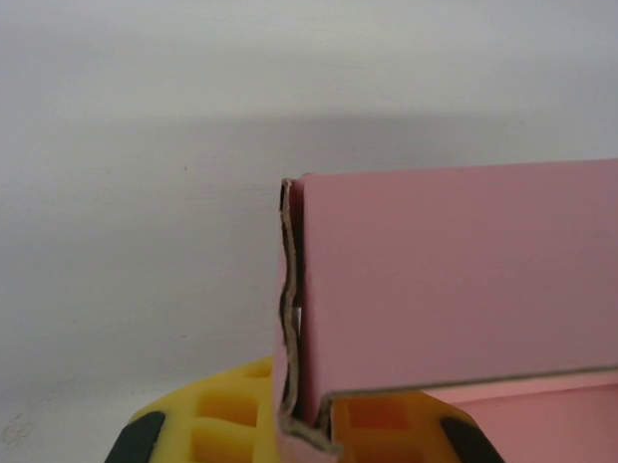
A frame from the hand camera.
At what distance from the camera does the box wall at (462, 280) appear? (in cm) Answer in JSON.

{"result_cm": 7.0}

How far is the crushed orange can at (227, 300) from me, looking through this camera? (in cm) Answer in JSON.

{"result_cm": null}

